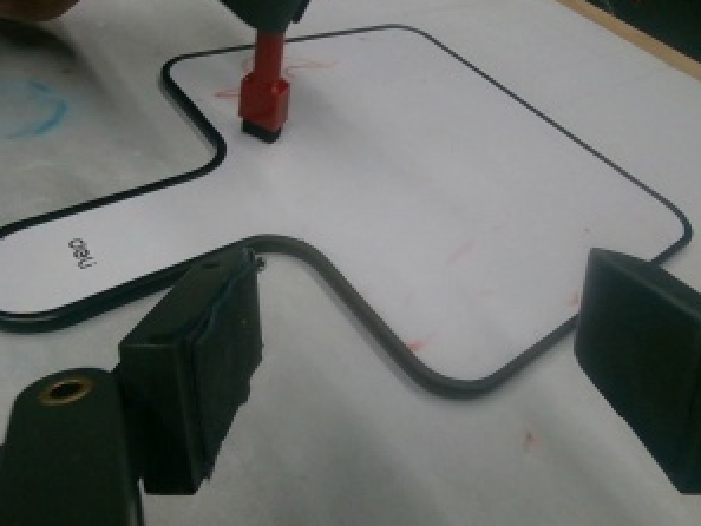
Q1. Does the gap between the lens and the point at <527, 329> exceed 0.069 meters? (yes/no)
A1. yes

Q2. what depth is the point at <529, 423> at
Give it in metres. Roughly is fine.
A2. Estimated at 0.14 meters.

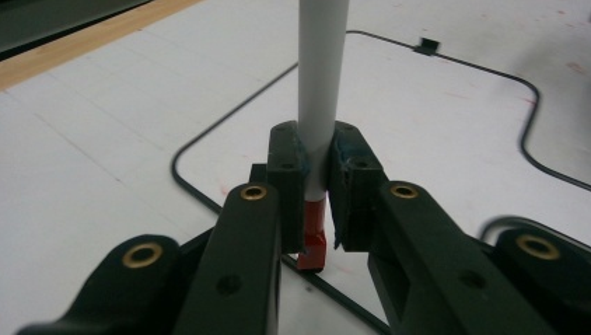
Q3. Does the gap between the lens and the white marker @ <321, 83> exceed 0.05 meters? (yes/no)
A3. yes

Q4. what depth is the point at <422, 14> at
Give it in metres. Roughly is fine.
A4. Estimated at 0.30 meters.

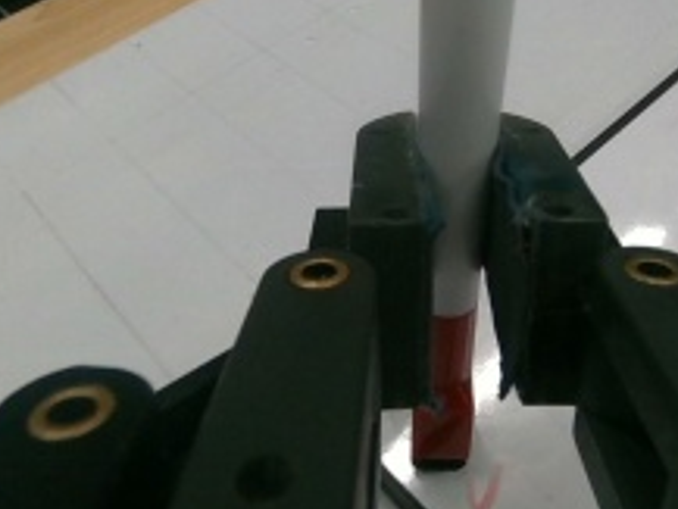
Q5. Does the gap between the lens and the point at <542, 79> exceed 0.48 meters? (yes/no)
A5. no

Q6. what depth is the red whiteboard marker @ <463, 104> at
Give it in metres. Roughly is fine.
A6. Estimated at 0.09 meters.

